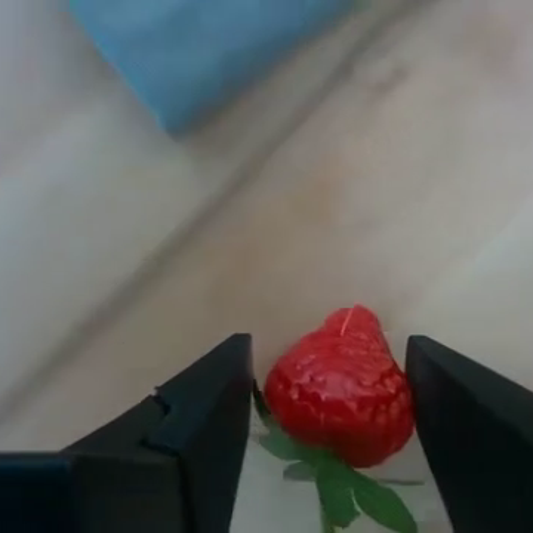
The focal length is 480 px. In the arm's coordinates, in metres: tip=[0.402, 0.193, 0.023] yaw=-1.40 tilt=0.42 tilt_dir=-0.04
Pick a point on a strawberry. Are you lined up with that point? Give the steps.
Strawberry: at (338, 391)
Where the gripper would land: (331, 354)
Offset right in the picture ≈ -0.001 m
Offset up in the picture ≈ -0.005 m
Picture right, in the arm's axes = (cos(yaw), sin(yaw)) = (cos(-1.40), sin(-1.40)) = (0.170, -0.985)
Picture up, in the arm's axes = (-sin(yaw), cos(yaw)) = (0.985, 0.170)
Move = offset right × picture right + offset up × picture up = -0.001 × (0.170, -0.985) + (-0.005) × (0.985, 0.170) = (-0.005, 0.000) m
New position = tip + move = (0.402, 0.193) + (-0.005, 0.000) = (0.397, 0.193) m
Distance to move = √((-0.005)² + 0.000²) = 0.005 m
Lined up (within 0.02 m)? 0.005 < 0.02, so yes
